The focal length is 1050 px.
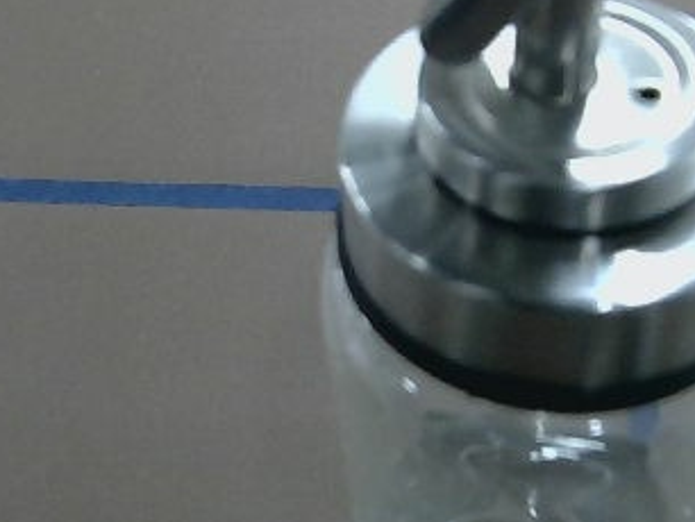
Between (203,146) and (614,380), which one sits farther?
(203,146)

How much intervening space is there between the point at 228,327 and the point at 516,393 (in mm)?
196

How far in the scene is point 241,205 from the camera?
0.334 meters

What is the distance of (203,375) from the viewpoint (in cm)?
29.4

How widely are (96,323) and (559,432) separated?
8.22 inches

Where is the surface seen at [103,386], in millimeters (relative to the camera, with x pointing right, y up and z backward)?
(-68, -35, -294)

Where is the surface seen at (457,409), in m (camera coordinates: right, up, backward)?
(0.013, -0.017, -0.123)

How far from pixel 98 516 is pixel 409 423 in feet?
0.534

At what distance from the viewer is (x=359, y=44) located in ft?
1.244

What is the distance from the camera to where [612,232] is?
0.107 m

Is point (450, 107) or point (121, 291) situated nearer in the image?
point (450, 107)

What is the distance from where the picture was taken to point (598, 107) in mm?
108

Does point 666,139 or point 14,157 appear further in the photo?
point 14,157

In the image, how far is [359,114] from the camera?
12.0cm

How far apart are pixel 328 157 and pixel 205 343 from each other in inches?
3.15

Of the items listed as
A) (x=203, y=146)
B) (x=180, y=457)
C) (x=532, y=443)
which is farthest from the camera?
(x=203, y=146)

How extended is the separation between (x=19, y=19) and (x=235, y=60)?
0.292ft

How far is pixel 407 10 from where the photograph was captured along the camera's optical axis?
390 millimetres

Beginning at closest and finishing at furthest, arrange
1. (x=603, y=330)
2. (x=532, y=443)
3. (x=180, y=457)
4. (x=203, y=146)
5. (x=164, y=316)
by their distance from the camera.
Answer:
(x=603, y=330) < (x=532, y=443) < (x=180, y=457) < (x=164, y=316) < (x=203, y=146)

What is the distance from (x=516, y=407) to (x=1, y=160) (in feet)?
0.904

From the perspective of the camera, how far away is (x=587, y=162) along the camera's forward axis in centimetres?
10.4

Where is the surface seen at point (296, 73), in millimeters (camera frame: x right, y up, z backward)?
(-18, 66, -371)

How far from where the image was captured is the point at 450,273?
4.23 inches
